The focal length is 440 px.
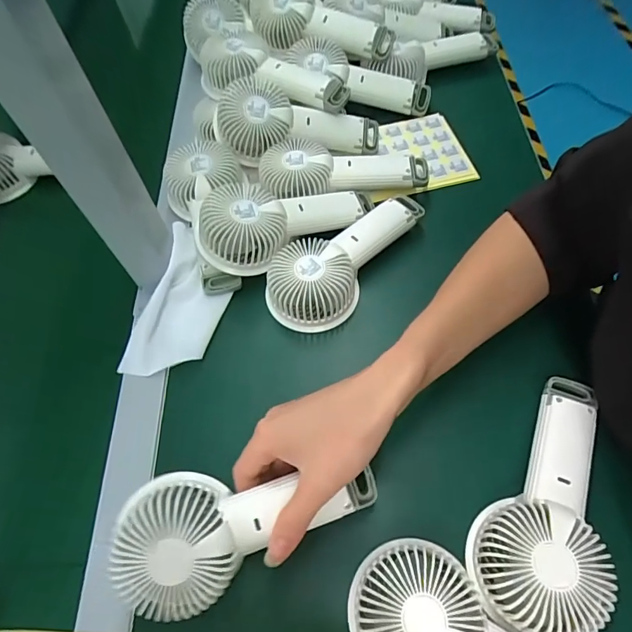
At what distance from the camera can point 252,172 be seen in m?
0.508

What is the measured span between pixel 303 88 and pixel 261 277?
0.744ft

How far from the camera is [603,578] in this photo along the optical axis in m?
0.272

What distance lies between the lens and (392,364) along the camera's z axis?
291 millimetres

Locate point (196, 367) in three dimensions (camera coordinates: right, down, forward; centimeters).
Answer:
(-10.9, 4.7, 39.7)

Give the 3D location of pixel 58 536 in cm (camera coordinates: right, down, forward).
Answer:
(-34.9, 29.9, 58.2)

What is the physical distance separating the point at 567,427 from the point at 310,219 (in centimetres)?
28.8

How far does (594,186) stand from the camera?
289 mm

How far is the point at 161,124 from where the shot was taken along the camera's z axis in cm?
127.0

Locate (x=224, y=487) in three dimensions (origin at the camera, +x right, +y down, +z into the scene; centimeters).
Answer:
(-6.7, 12.5, 31.4)

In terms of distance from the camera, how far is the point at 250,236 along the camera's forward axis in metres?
0.406

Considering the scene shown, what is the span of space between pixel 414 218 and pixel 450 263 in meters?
0.111

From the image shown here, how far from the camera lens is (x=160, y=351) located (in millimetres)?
396

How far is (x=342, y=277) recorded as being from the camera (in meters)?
0.398

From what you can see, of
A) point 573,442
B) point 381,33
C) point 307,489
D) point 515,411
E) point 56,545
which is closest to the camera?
point 307,489

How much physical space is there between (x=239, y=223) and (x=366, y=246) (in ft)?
0.398

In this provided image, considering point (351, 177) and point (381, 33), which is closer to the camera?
point (351, 177)

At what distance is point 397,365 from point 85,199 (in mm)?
270

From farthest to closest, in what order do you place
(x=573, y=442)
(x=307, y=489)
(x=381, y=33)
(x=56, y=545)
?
(x=56, y=545) > (x=381, y=33) > (x=573, y=442) > (x=307, y=489)

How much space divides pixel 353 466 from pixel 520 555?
131mm

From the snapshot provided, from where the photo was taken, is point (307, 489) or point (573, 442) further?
point (573, 442)

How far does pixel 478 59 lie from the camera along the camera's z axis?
565mm

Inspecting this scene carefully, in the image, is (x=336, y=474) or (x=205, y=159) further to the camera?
(x=205, y=159)
